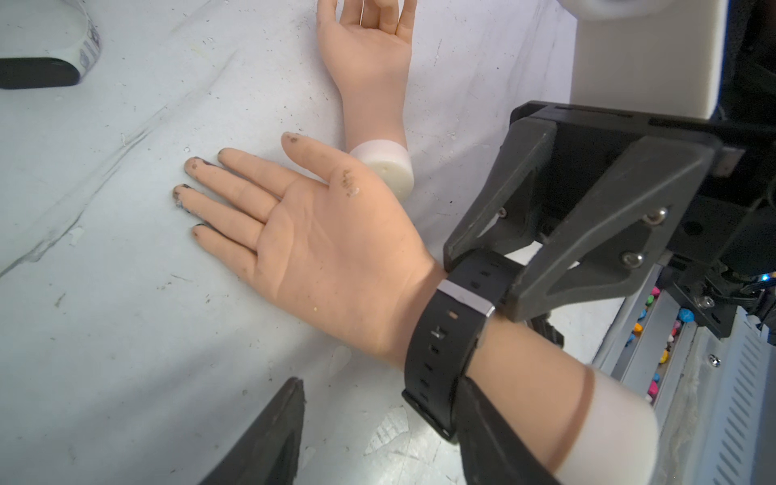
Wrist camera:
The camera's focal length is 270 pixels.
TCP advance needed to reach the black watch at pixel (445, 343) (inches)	0.3
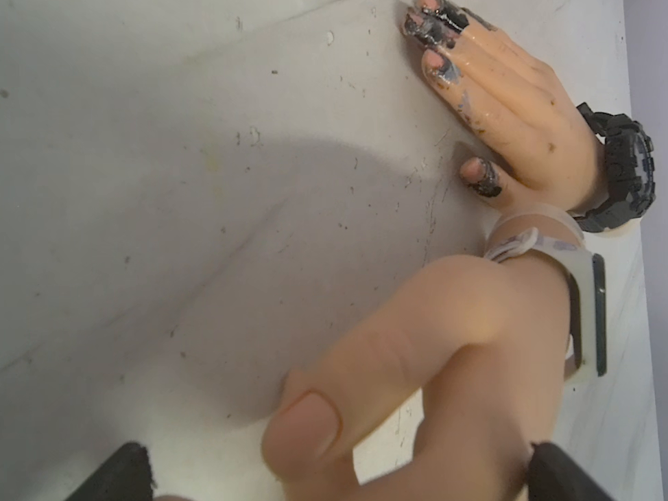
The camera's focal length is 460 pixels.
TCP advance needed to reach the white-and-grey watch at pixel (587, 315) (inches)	2.8
